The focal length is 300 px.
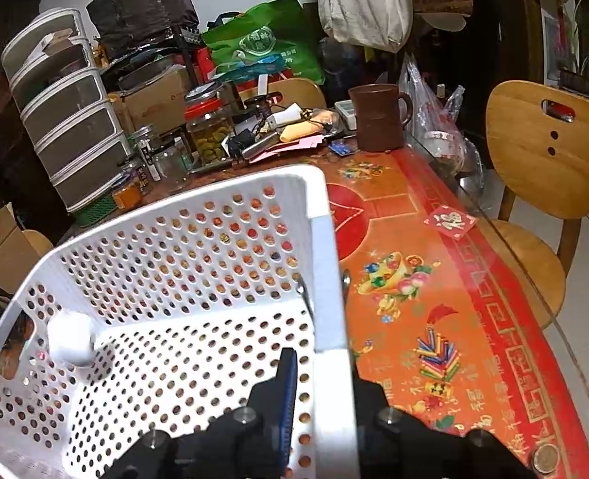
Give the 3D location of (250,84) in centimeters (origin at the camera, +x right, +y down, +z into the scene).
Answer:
(-17.6, -60.2, 103.3)

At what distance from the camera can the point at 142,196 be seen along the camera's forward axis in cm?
65.0

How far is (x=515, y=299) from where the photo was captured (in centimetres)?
20.8

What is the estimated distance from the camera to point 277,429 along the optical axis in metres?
0.071

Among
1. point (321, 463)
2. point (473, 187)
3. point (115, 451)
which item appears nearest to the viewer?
point (321, 463)

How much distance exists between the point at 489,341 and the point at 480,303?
0.131 feet

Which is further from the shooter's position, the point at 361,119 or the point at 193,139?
the point at 193,139

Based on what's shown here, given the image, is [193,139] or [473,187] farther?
[473,187]

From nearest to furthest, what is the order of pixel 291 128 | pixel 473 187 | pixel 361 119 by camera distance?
1. pixel 361 119
2. pixel 291 128
3. pixel 473 187

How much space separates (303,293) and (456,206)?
23.1cm

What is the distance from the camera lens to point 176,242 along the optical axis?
0.760 feet

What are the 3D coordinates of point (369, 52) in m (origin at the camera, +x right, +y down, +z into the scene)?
(0.263, -0.712, 0.936)

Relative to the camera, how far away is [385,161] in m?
0.478

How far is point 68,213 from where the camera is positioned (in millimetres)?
669

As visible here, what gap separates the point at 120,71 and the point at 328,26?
77.0 centimetres

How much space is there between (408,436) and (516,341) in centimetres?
19.0

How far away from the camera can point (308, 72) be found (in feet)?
3.271

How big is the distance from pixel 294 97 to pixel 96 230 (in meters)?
0.915

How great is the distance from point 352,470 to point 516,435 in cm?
16.6

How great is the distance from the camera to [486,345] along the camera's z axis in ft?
0.609

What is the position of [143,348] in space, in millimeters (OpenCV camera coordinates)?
(-154, 104, 258)

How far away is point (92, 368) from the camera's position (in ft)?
0.828

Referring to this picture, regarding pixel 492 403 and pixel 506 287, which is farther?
pixel 506 287
